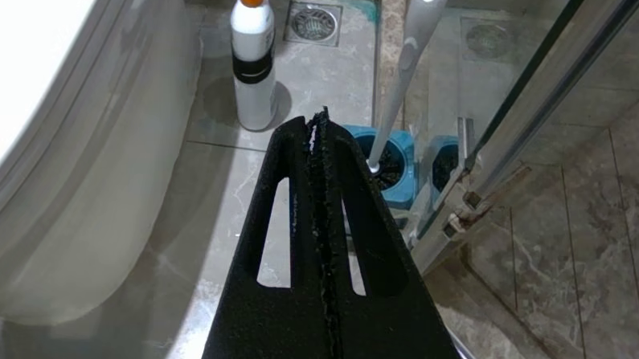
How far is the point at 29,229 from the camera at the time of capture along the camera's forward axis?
36.0cm

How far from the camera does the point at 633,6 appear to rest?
0.826 feet

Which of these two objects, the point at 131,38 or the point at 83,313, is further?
the point at 83,313

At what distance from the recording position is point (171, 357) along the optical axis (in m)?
0.665

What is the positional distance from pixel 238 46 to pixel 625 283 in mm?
599

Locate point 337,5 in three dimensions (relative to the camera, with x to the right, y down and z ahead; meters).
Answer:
(0.031, -0.324, 0.957)

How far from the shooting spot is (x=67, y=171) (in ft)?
1.241

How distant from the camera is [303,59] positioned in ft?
2.939

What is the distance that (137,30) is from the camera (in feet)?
1.424

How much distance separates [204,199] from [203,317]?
17.5 cm

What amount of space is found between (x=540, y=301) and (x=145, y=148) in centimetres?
55.1

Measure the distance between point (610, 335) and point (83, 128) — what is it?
678mm

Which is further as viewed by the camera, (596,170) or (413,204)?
(596,170)

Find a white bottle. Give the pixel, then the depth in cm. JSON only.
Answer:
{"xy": [252, 59], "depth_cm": 66.8}

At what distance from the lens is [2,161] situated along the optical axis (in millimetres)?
296

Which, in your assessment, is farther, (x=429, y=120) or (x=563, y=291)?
(x=563, y=291)

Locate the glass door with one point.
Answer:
(554, 71)

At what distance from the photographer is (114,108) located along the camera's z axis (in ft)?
1.432

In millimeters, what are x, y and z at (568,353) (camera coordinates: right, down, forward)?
(305, 216, 688)
